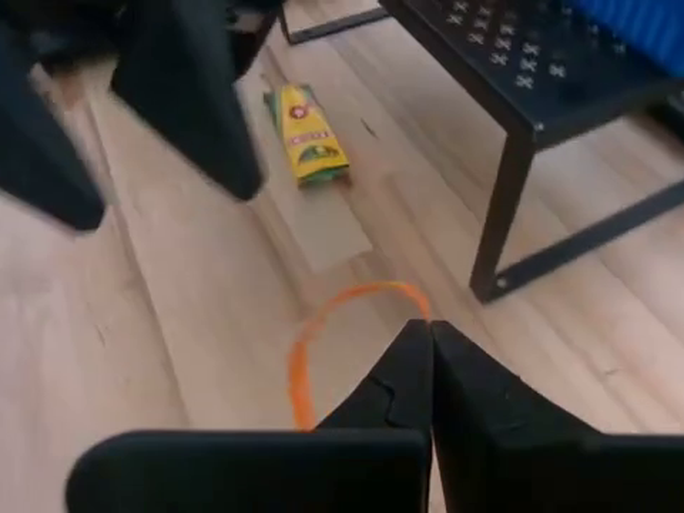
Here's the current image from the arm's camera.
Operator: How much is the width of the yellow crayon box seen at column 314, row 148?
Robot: 35 mm
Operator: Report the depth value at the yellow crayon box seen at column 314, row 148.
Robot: 323 mm
